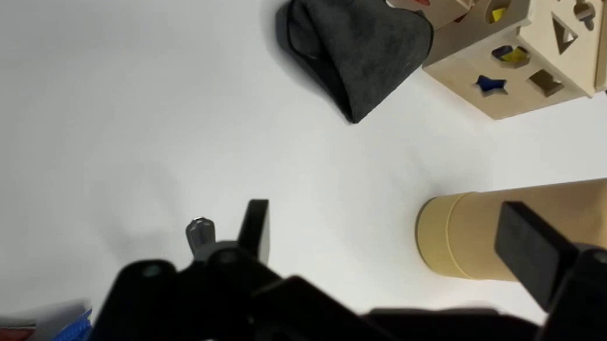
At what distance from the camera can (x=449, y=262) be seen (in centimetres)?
43.8

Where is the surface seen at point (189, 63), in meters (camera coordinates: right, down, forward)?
(-0.102, -0.096, 0.379)

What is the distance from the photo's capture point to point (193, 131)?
372 millimetres

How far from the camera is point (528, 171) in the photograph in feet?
1.928

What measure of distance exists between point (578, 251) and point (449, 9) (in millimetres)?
428

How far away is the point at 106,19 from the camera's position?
1.149 ft

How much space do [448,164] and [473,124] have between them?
0.074 meters

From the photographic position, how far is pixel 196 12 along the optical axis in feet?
1.276

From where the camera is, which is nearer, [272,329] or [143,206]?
[272,329]

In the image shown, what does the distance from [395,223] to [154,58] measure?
29.3cm

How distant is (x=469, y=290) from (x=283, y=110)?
1.009 feet

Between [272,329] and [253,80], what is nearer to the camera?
[272,329]

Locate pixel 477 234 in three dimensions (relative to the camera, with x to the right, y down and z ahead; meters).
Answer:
(0.164, 0.060, 0.403)

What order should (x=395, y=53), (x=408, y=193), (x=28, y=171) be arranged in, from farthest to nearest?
1. (x=408, y=193)
2. (x=395, y=53)
3. (x=28, y=171)

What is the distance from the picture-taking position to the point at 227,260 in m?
0.113

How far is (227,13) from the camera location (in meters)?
0.404

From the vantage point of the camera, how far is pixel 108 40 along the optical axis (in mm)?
349

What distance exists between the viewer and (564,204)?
342 millimetres

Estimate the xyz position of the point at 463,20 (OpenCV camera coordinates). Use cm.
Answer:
(18.4, -17.4, 49.0)

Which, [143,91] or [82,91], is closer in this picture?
[82,91]

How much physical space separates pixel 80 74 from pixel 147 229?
13.4 centimetres

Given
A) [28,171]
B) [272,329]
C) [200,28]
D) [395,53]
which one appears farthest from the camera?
[395,53]
